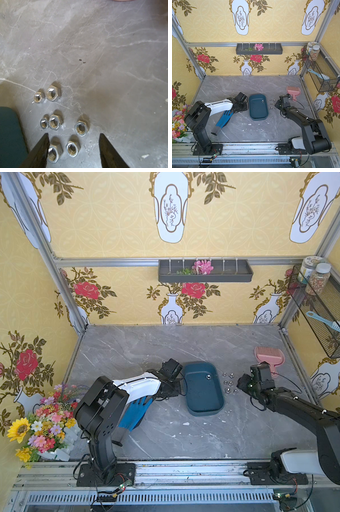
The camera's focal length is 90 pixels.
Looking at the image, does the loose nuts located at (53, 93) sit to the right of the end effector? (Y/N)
N
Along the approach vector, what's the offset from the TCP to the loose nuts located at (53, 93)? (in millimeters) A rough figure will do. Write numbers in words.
eighty-five millimetres
